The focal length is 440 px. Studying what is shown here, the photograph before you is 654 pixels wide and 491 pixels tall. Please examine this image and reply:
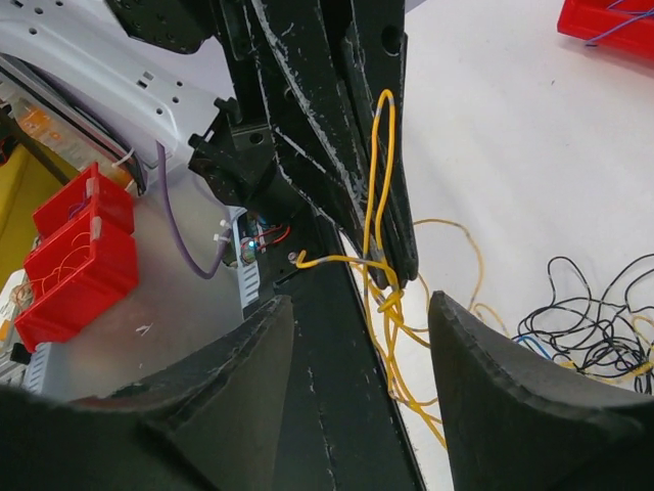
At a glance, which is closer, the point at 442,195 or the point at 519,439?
the point at 519,439

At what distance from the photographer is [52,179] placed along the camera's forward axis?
269.2cm

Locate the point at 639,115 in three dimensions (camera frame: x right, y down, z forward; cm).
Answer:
(27.8, -11.6, 36.8)

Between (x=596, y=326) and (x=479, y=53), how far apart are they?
0.361 meters

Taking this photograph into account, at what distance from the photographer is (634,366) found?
278mm

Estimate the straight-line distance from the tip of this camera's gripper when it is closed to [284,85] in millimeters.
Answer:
87

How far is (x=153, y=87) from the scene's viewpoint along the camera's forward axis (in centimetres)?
41.1

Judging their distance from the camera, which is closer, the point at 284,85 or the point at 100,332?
the point at 284,85

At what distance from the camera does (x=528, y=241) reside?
36.3cm

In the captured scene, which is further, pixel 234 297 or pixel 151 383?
pixel 234 297

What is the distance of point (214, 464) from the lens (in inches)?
2.72

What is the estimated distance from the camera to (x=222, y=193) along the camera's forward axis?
1.583 feet

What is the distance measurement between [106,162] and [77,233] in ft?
0.537

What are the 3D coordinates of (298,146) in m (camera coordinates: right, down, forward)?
(-0.011, -0.040, 0.181)

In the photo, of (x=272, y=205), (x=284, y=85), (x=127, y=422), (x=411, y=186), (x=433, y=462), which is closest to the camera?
(x=127, y=422)

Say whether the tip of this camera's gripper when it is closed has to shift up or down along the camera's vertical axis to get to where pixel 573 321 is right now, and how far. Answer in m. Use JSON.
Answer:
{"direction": "down", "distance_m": 0.038}

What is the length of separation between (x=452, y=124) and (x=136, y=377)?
1.535ft

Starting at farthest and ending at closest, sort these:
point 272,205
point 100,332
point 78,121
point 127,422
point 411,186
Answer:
point 78,121 > point 100,332 > point 272,205 > point 411,186 > point 127,422

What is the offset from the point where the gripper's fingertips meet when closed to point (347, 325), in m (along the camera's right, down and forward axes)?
(0.009, 0.056, 0.266)

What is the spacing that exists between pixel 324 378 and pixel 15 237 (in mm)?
2471

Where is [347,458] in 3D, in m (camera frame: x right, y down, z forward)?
(0.017, 0.170, 0.349)

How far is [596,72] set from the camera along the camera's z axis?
1.366 ft

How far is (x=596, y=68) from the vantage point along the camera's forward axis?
41.9 cm

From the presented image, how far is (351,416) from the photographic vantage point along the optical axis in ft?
1.203

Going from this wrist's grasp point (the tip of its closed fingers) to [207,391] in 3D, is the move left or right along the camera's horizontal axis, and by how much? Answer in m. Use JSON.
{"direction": "left", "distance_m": 0.031}

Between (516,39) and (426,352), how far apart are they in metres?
0.384
